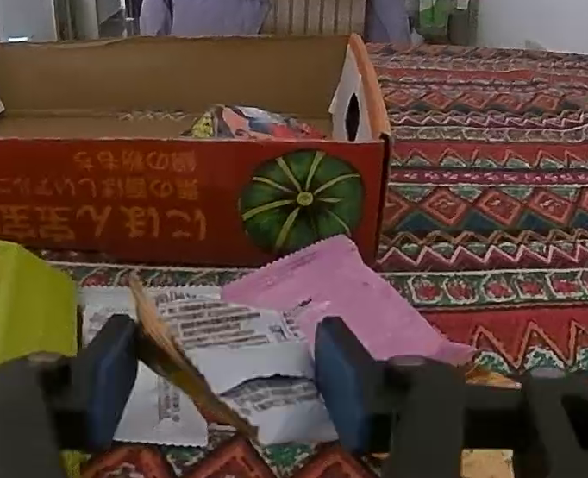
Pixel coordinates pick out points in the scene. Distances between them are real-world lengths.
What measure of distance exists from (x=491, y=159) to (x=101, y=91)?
317 mm

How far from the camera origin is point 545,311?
29.2cm

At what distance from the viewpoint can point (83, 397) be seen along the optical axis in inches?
3.70

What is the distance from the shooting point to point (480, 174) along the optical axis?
42.8 centimetres

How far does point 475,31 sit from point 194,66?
1797mm

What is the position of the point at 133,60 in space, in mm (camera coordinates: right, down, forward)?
(-130, -144, 496)

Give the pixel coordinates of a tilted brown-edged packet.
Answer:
(177,362)

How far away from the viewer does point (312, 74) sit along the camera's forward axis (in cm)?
49.7

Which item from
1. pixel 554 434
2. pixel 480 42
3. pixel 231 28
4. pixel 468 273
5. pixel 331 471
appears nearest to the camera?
pixel 554 434

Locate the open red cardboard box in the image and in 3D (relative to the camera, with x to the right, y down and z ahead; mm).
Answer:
(140, 196), at (-74, -20, 302)

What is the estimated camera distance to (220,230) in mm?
312

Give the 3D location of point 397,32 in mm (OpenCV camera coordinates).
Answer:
(218, -419, 1264)

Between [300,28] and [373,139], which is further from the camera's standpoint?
[300,28]

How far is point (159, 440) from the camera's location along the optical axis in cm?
22.1

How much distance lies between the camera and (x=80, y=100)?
51.3 cm

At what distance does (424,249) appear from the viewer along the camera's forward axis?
342 mm

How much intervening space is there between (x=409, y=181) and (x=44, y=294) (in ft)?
0.828

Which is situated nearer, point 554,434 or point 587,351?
point 554,434

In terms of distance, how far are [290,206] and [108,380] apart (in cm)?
20.5
